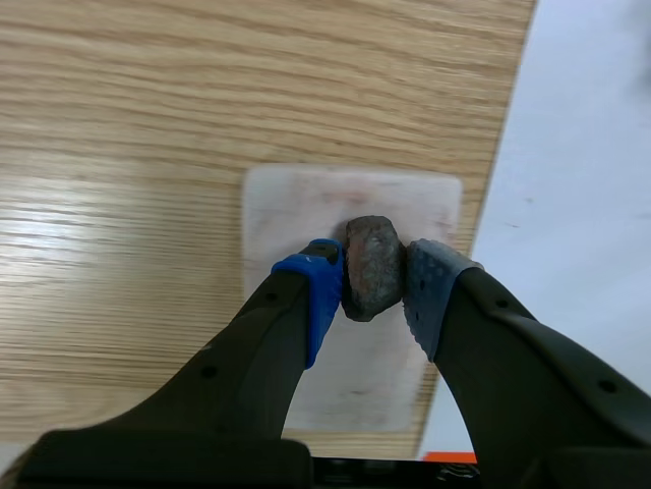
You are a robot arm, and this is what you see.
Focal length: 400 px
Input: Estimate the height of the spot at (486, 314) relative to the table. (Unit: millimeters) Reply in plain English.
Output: Its height is 37 mm.
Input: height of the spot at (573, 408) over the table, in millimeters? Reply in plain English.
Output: Its height is 66 mm.
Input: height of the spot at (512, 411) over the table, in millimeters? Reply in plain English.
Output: It's 53 mm up.
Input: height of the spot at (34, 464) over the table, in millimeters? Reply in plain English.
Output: It's 83 mm up.
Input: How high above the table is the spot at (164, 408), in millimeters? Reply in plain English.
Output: It's 66 mm up.
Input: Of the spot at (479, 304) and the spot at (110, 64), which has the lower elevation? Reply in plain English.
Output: It's the spot at (110, 64).
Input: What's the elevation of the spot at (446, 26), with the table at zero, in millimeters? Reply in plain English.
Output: Its height is 0 mm.
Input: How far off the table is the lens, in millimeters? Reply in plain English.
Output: It's 118 mm up.
